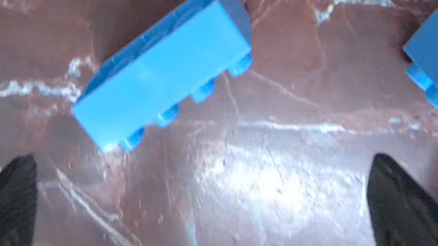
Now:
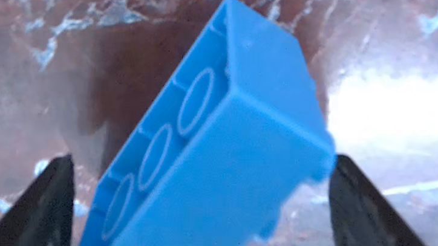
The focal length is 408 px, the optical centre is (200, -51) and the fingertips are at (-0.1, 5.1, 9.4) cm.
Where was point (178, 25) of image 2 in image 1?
out of view
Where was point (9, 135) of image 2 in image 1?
[60, 37]
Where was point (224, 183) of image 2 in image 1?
[189, 52]
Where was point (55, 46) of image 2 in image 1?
out of view
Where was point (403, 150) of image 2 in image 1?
[296, 97]
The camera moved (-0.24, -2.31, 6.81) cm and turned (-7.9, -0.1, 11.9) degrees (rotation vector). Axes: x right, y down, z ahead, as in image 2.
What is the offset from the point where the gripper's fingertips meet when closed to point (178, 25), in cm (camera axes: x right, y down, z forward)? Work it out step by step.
In image 1: out of view, so can't triangulate
Estimated depth: about 9.3 cm
Right of the camera = (x - centre x) * depth / focal length = (178 - 200) * 9.3 / 408 = -0.5 cm
Down from the camera = (y - centre y) * depth / focal length = (25 - (-51)) * 9.3 / 408 = 1.7 cm
From the fingertips = (right, down, depth) - fingertips = (-0.5, 1.7, 9.3) - (-0.1, 5.1, 9.4) = (-0.4, -3.4, -0.1) cm
If I closed now, would that point be between the fingertips? no
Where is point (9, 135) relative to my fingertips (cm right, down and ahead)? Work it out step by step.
In image 1: (60, 37)
Lens distortion: small
Corrected for the turn = (60, 37) rotated by (7.9, 0.1, -11.9) degrees = (79, 6)
Shift in y = 6 - 135 = -129 px
Pixels from centre = 6 - (-51) = 57 px
Depth = (focal length * move down - pixels from centre * move ahead) / shift = (408 * (-2.31) - 57 * 6.81) / (-129) = (-942.48 - 388.17) / (-129) = -1330.65 / (-129) = 10.3 cm
Right of the camera: about -4.8 cm
Down from the camera: about 4.4 cm
From the fingertips = (right, down, depth) - fingertips = (-4.8, 4.4, 10.3) - (-0.1, 5.1, 9.4) = (-4.7, -0.7, 0.9) cm
If I closed now, would that point be between the fingertips? maybe
